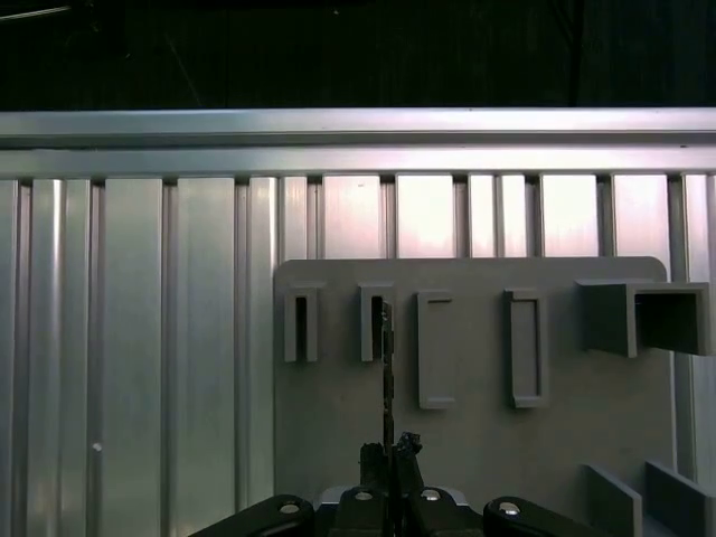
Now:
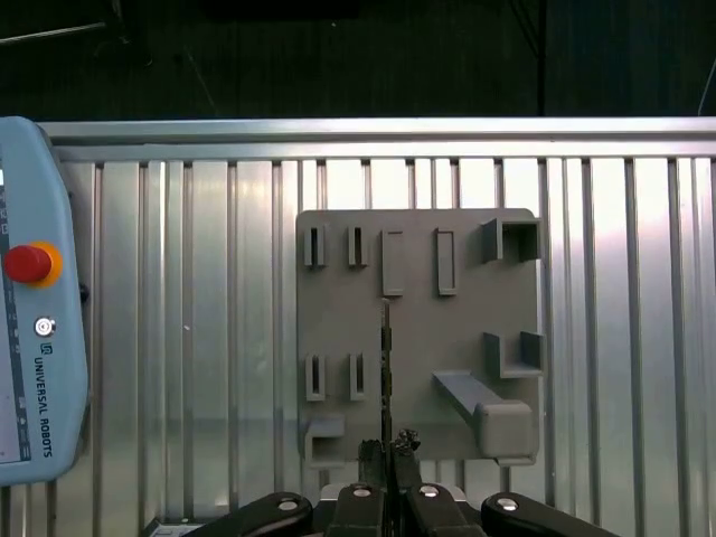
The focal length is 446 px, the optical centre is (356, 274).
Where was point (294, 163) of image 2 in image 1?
[271, 181]
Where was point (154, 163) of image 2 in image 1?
[43, 181]
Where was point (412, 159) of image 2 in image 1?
[463, 175]
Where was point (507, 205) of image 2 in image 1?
[619, 249]
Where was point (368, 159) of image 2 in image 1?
[392, 175]
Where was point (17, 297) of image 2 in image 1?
out of view
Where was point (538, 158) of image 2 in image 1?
[669, 173]
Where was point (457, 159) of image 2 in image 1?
[536, 175]
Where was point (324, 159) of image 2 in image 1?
[321, 175]
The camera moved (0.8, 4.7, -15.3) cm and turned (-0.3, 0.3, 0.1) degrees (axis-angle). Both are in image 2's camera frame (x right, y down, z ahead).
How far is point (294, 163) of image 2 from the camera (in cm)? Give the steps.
Match in image 1: (271, 181)
Lens distortion: small
Without the rotation = (271, 181) rotated by (0.3, -0.3, -0.1) degrees = (268, 179)
Disparity in x = 268 - 294 = -26 px
Pixels from centre = 268 - 356 = -88 px
Depth = (focal length * move right - pixels from centre * move ahead) / disparity = (446 * 0.8 - (-88) * (-15.3)) / (-26) = (356.8 - 1346.4) / (-26) = -989.6 / (-26) = 38.1 cm
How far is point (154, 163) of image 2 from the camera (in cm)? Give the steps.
Match in image 1: (43, 181)
Lens distortion: small
Without the rotation = (43, 181) rotated by (0.3, -0.3, -0.1) degrees = (39, 179)
Disparity in x = 39 - 154 = -115 px
Pixels from centre = 39 - 356 = -317 px
Depth = (focal length * move right - pixels from centre * move ahead) / disparity = (446 * 0.8 - (-317) * (-15.3)) / (-115) = (356.8 - 4850.1) / (-115) = -4493.3 / (-115) = 39.1 cm
